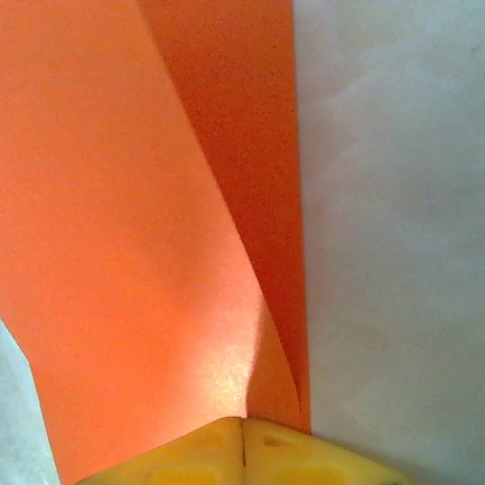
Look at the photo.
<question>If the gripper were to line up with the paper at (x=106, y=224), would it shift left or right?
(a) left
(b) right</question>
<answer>a</answer>
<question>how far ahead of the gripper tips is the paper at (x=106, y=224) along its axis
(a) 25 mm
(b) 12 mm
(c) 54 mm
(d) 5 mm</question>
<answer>a</answer>
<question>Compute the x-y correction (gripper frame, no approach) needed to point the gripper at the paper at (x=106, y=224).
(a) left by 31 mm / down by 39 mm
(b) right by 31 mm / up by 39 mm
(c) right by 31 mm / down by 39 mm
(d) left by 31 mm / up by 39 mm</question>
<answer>d</answer>
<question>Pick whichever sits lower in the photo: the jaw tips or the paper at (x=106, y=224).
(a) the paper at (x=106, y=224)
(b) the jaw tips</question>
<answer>b</answer>
